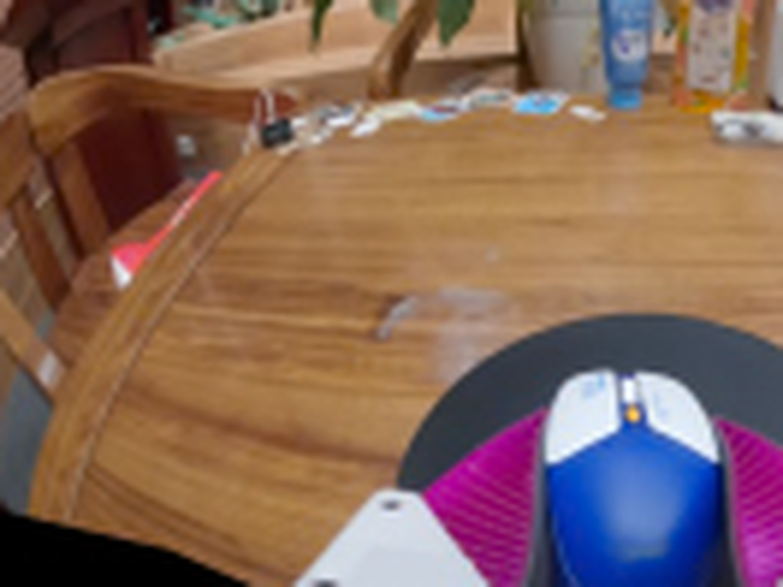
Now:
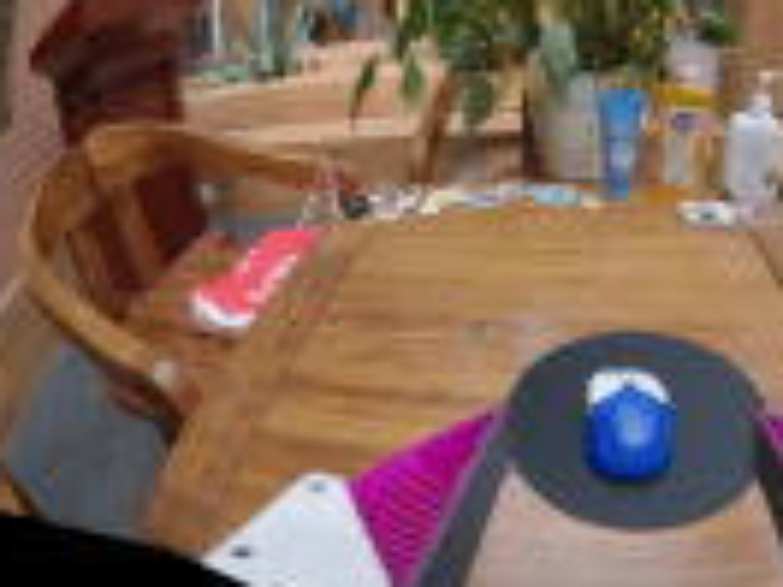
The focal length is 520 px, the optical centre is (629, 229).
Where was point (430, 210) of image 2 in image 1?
[366, 130]
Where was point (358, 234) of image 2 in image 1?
[268, 167]
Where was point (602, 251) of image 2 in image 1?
[597, 179]
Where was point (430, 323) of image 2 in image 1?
[315, 297]
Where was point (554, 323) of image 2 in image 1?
[509, 297]
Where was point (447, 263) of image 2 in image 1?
[365, 201]
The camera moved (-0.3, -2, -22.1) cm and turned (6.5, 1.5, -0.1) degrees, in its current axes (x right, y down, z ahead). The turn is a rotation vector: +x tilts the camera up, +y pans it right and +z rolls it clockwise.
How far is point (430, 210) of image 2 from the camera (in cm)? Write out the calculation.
Same point in image 1: (366, 130)
Lens distortion: too large to triangulate
Depth ≈ 71.0 cm
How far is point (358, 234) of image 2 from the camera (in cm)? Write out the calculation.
Same point in image 1: (268, 167)
Lens distortion: too large to triangulate
Depth ≈ 63.2 cm
